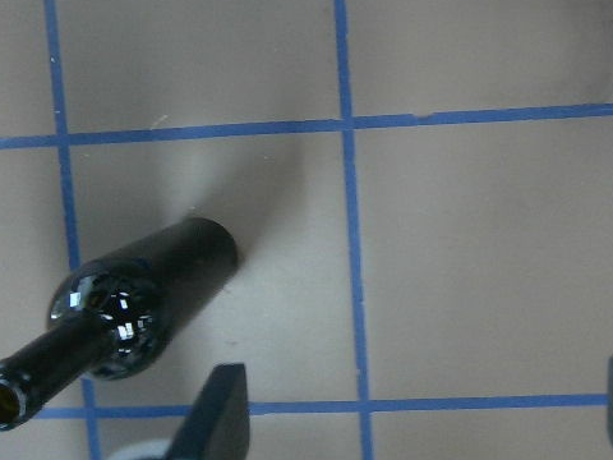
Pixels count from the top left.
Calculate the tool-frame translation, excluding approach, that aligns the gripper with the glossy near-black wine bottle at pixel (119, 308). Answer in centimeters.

left: 16 cm; down: 4 cm

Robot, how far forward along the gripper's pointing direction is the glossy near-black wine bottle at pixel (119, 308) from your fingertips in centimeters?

17 cm

